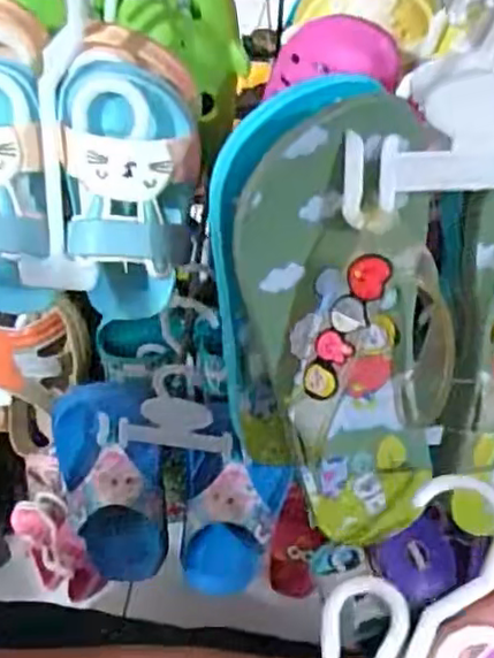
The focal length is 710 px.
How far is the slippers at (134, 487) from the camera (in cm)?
55.5
